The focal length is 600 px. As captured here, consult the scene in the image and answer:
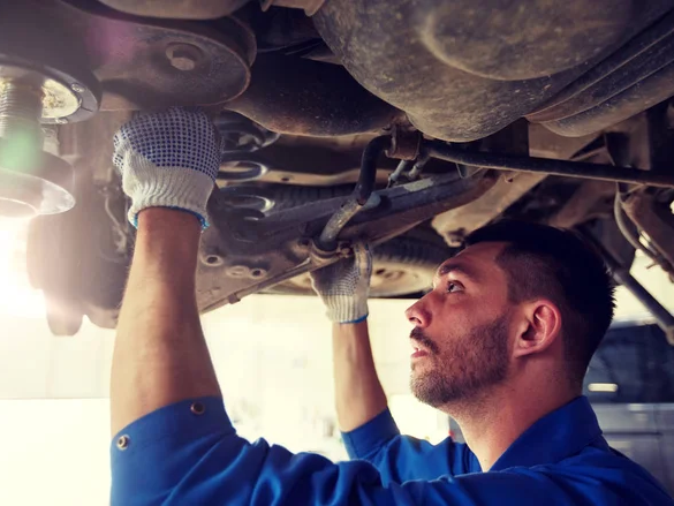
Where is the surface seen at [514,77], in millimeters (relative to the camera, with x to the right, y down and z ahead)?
(175, -172, 589)

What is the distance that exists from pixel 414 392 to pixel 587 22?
24.7 inches

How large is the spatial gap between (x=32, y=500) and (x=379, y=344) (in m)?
3.64

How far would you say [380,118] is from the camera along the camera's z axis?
0.91m

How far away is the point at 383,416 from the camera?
130 cm

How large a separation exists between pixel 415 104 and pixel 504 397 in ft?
1.66

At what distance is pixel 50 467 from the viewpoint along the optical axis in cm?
449

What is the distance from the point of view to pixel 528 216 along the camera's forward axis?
5.14ft

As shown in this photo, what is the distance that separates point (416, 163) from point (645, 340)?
158cm

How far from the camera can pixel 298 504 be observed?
63 cm

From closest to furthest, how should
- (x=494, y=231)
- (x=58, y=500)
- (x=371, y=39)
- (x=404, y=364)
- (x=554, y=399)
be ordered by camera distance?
1. (x=371, y=39)
2. (x=554, y=399)
3. (x=494, y=231)
4. (x=58, y=500)
5. (x=404, y=364)

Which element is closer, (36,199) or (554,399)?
(36,199)

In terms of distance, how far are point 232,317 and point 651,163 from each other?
5.57 meters

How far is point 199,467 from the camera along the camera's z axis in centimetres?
60

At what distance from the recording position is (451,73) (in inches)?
24.5

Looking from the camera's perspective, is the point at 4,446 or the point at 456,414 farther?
the point at 4,446

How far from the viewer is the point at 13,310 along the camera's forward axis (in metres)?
4.84

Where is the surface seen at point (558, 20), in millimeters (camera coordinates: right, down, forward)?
(198, -208, 536)

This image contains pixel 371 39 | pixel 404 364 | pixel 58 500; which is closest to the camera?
pixel 371 39

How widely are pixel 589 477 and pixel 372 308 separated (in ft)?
15.8

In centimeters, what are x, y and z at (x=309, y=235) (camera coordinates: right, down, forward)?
(-6, -3, 120)

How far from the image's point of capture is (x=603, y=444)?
87 cm

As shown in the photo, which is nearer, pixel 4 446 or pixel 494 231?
pixel 494 231
